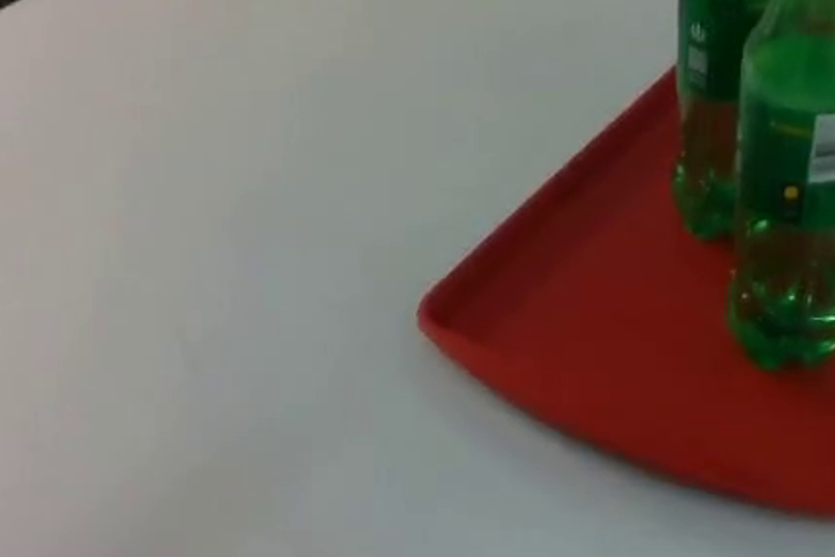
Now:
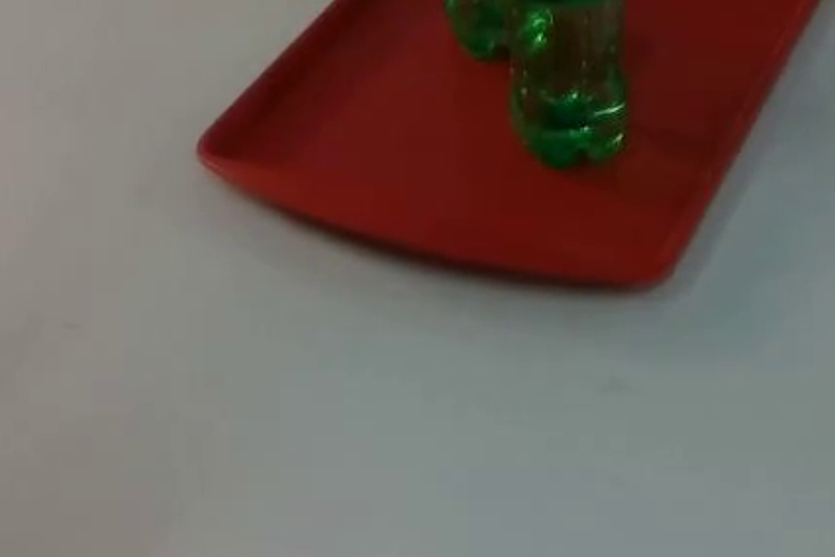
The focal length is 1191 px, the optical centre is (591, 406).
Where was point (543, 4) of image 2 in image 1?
[779, 221]
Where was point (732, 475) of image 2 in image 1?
out of view
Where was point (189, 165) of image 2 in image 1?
[407, 326]
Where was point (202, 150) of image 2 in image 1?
[422, 313]
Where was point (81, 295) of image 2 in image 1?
[292, 449]
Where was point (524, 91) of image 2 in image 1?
[742, 295]
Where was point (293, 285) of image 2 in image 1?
[491, 465]
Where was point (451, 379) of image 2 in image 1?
out of view
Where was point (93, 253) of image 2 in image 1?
[308, 405]
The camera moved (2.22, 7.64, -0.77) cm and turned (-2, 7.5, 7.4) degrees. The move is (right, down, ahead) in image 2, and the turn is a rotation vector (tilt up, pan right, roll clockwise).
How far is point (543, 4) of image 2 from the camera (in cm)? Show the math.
In image 1: (779, 221)
Lens distortion: small
Corrected for the turn = (779, 221) rotated by (2, -7.5, -7.4) degrees = (595, 168)
Shift in y = 168 - 4 = 164 px
Pixels from centre = 168 - 406 = -238 px
Depth = (focal length * move down - pixels from centre * move ahead) / shift = (1191 * 7.64 - (-238) * (-0.77)) / 164 = (9099.24 - 183.26) / 164 = 8915.98 / 164 = 54.4 cm
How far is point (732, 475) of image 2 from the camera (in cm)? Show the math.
In image 1: out of view, so can't triangulate
Depth ≈ 48.2 cm
